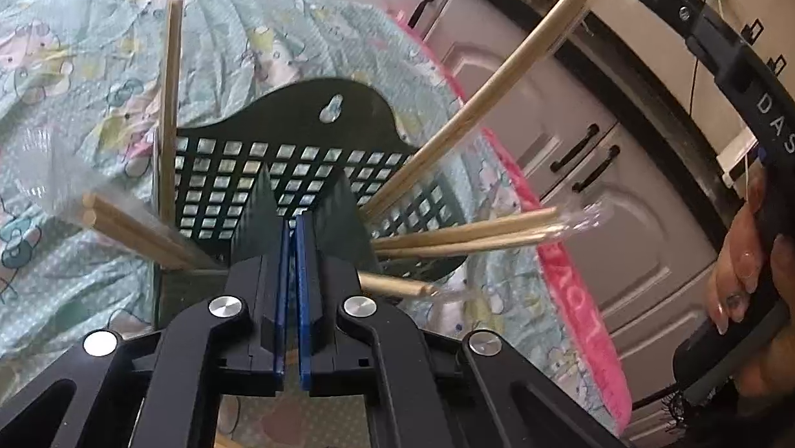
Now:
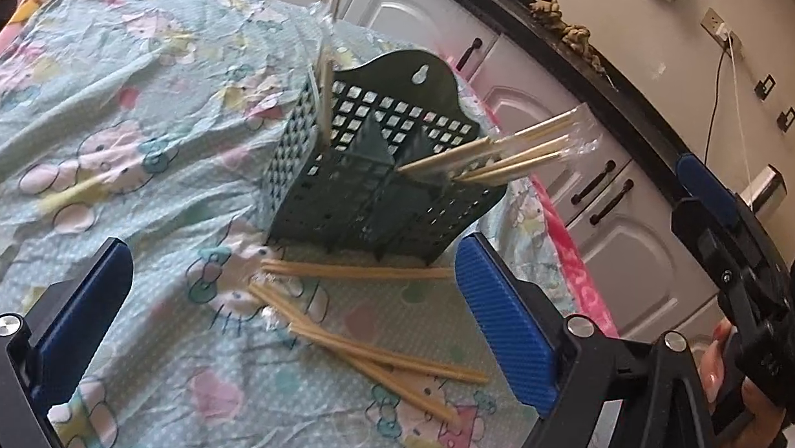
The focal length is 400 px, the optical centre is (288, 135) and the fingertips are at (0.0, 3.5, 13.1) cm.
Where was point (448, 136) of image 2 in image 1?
[387, 173]
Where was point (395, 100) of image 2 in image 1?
[298, 146]
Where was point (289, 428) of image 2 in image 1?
out of view
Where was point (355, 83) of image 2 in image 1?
[231, 138]
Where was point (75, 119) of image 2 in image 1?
out of view
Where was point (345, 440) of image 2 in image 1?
out of view
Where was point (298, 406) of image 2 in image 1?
out of view
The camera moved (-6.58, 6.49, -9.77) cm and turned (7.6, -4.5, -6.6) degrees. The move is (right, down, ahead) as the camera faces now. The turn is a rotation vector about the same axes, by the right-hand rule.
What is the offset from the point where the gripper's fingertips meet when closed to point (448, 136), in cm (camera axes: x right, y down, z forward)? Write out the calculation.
In image 1: (387, 173)
Lens distortion: small
Corrected for the turn = (387, 173) rotated by (-7.6, 4.5, 6.6) degrees = (415, 243)
Shift in y = 243 - 136 = 107 px
Pixels from centre = 243 - 135 = 108 px
Depth = (focal length * move down - pixels from centre * move ahead) / shift = (400 * 6.49 - 108 * (-9.77)) / 107 = (2596 - (-1055.16)) / 107 = 3651.16 / 107 = 34.1 cm
Right of the camera ~ 14.6 cm
Down from the camera ~ 0.1 cm
Offset = (right, down, depth) - fingertips = (14.6, 0.1, 34.1) - (0.0, 3.5, 13.1) = (14.6, -3.4, 21.0) cm
Would the fingertips close on that exact spot? no
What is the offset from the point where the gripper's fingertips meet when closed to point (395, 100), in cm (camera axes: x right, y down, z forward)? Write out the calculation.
In image 1: (298, 146)
Lens distortion: small
Corrected for the turn = (298, 146) rotated by (-7.6, 4.5, 6.6) degrees = (325, 203)
Shift in y = 203 - 100 = 103 px
Pixels from centre = 203 - 135 = 68 px
Depth = (focal length * move down - pixels from centre * move ahead) / shift = (400 * 6.49 - 68 * (-9.77)) / 103 = (2596 - (-664.36)) / 103 = 3260.36 / 103 = 31.7 cm
Right of the camera ~ 8.7 cm
Down from the camera ~ -2.9 cm
Offset = (right, down, depth) - fingertips = (8.7, -2.9, 31.7) - (0.0, 3.5, 13.1) = (8.7, -6.4, 18.6) cm
Would the fingertips close on that exact spot? no
